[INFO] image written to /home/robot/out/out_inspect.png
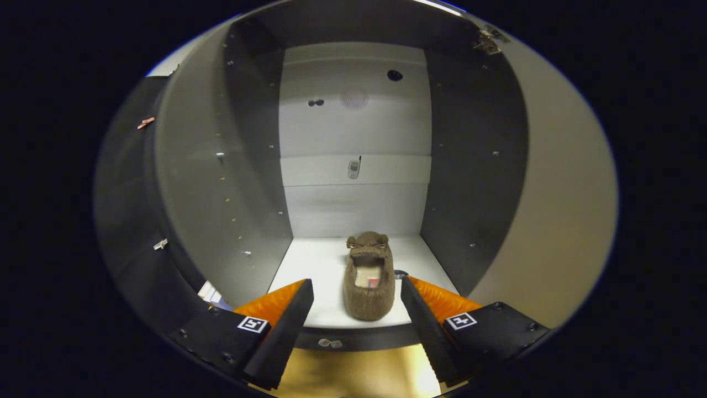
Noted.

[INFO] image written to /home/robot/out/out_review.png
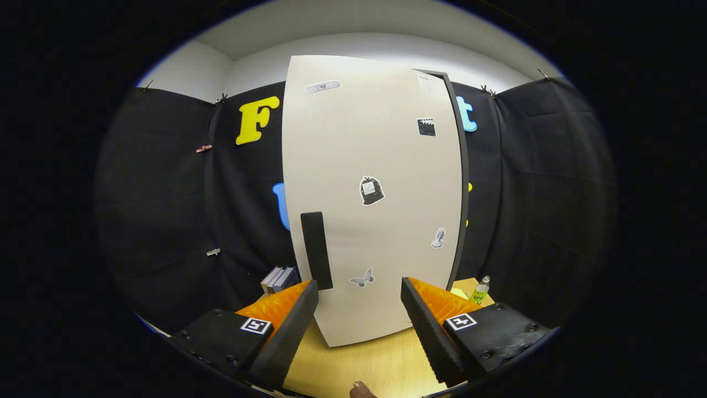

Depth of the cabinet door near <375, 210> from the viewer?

Looks like 280 mm.

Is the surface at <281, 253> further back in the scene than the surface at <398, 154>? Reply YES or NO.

YES.

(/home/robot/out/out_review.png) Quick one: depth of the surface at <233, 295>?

About 816 mm.

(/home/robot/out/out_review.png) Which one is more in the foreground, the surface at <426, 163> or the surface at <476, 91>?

The surface at <426, 163> is nearer the lens.

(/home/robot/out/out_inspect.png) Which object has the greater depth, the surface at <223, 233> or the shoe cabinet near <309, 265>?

The shoe cabinet near <309, 265>.

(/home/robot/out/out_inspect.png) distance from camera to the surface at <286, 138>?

The depth is 351 mm.

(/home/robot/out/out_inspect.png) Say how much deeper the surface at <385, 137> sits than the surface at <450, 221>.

My estimate is 56 mm.

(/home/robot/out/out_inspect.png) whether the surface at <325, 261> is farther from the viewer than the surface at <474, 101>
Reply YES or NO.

YES.

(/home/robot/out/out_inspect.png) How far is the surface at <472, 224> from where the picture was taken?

The depth is 235 mm.

